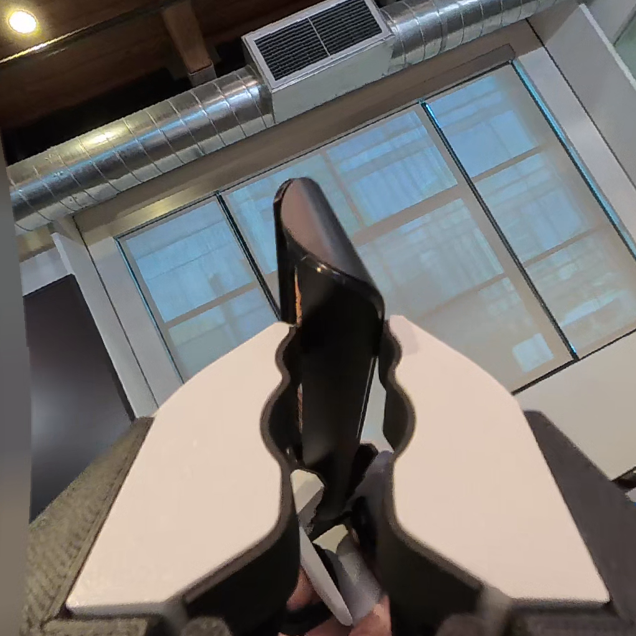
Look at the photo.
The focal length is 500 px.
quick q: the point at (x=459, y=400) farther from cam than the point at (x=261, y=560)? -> Yes.
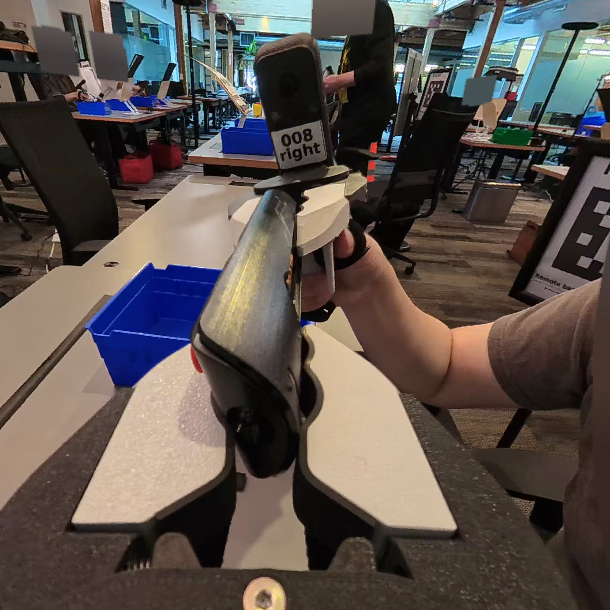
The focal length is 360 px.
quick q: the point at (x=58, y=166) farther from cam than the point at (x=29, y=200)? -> No.
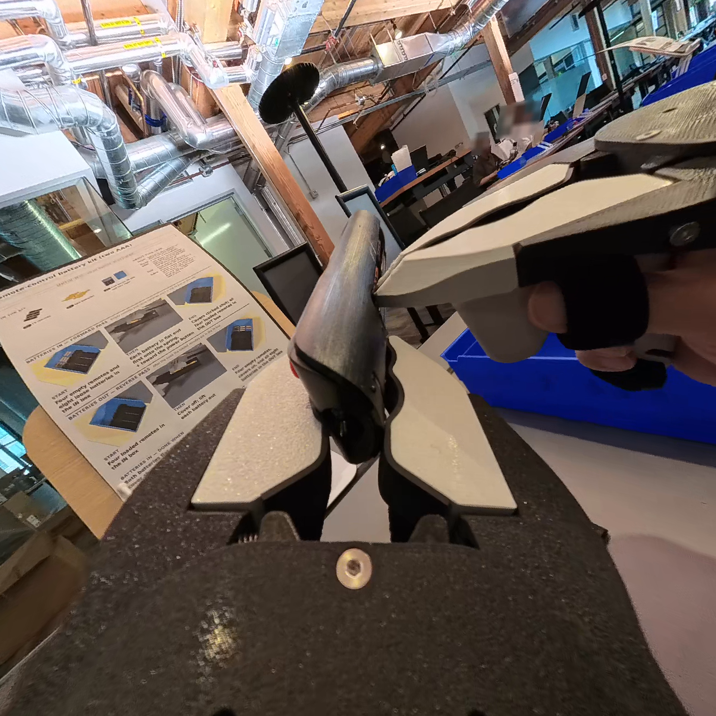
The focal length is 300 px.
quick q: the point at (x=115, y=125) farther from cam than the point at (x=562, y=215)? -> Yes.
